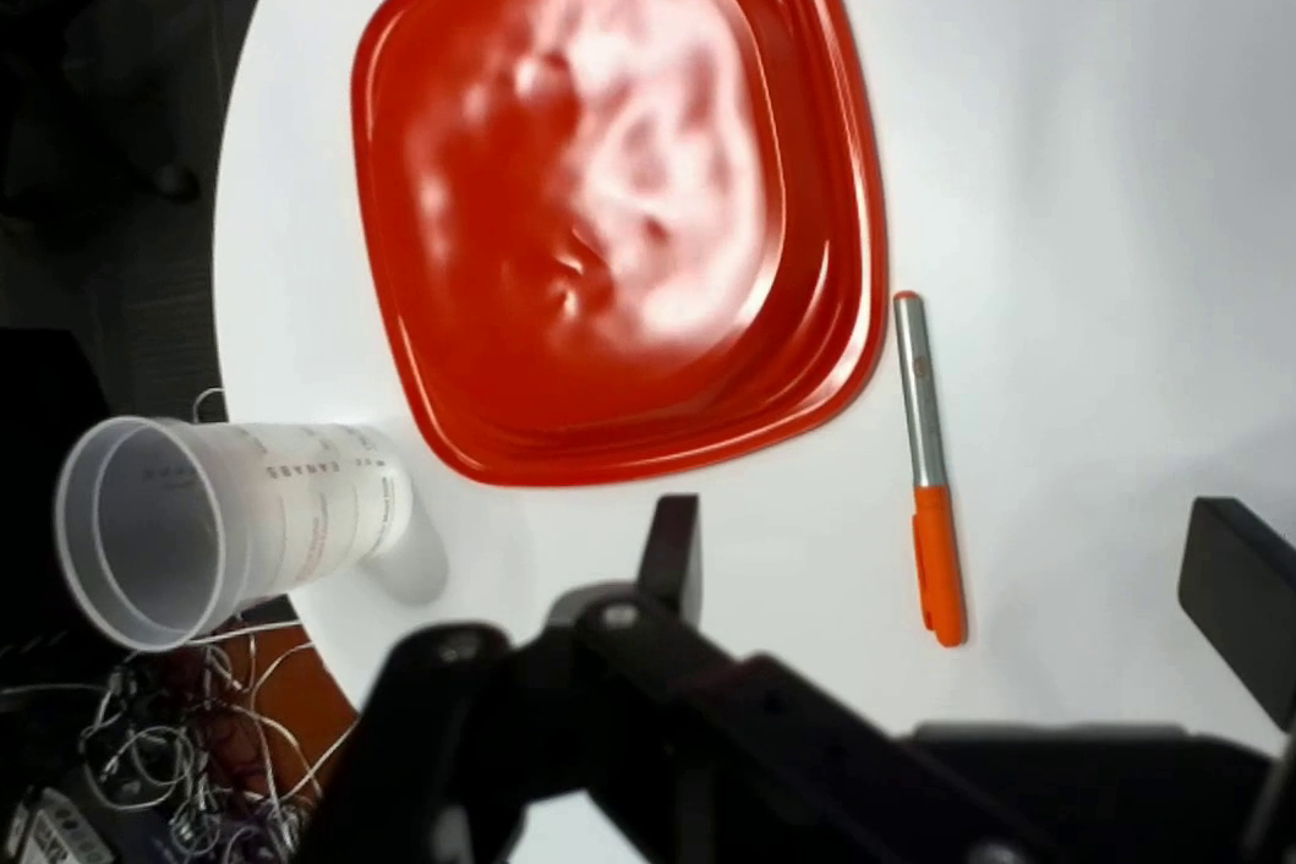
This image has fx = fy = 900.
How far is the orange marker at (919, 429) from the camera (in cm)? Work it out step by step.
Real span ≈ 13.8 cm
Edges: (901, 291), (948, 647)
Apparent span = √((948 - 901)² + (647 - 291)²) = 359 px
Depth = focal length × real span / apparent span = 900 × 13.8 / 359 = 34.6 cm
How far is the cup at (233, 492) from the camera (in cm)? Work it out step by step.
Real span ≈ 7.6 cm
Edges: (229, 616), (236, 424)
Apparent span = √((236 - 229)² + (616 - 424)²) = 192 px
Depth = focal length × real span / apparent span = 900 × 7.6 / 192 = 35.6 cm
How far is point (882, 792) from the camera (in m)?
0.077
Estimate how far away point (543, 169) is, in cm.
37.3
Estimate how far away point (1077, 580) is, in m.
0.335
